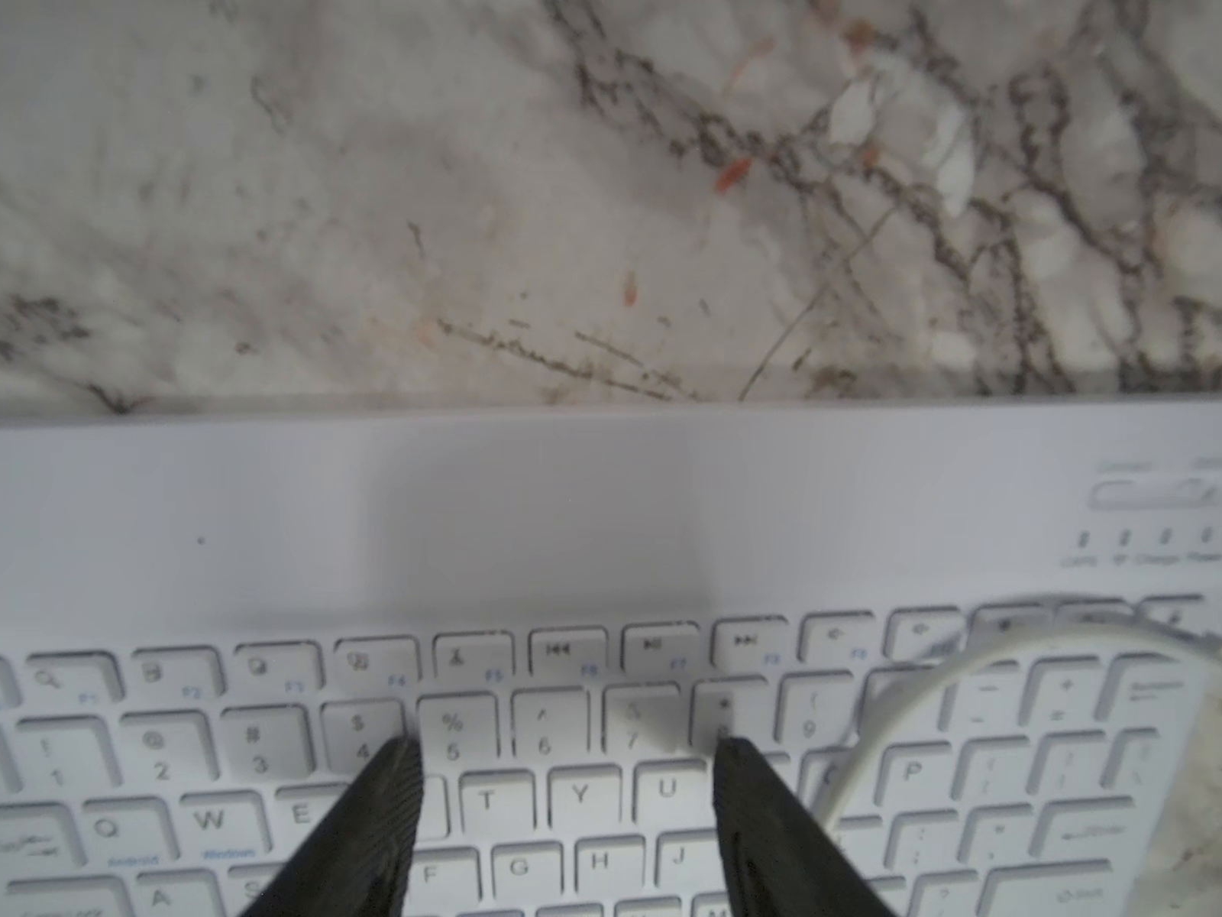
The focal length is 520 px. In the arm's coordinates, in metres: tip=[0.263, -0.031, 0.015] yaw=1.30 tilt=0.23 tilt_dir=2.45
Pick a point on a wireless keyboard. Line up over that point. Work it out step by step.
Wireless keyboard: pixel (153, 616)
Where the gripper would land: (558, 744)
Error right in the picture ≈ -0.069 m
Error up in the picture ≈ 0.029 m
Picture right, in the arm's axes = (cos(yaw), sin(yaw)) = (cos(1.30), sin(1.30)) = (0.267, 0.964)
Picture up, in the arm's axes = (-sin(yaw), cos(yaw)) = (-0.964, 0.267)
Move = error right * picture right + error up * picture up = -0.069 * (0.267, 0.964) + 0.029 * (-0.964, 0.267) = (-0.046, -0.059) m
Goal = tip + move = (0.263, -0.031) + (-0.046, -0.059) = (0.217, -0.090) m
Distance to move = sqrt((-0.046)^2 + (-0.059)^2) = 0.075 m
Lined up to begin with (within 0.02 m)? 0.075 >= 0.02, so no
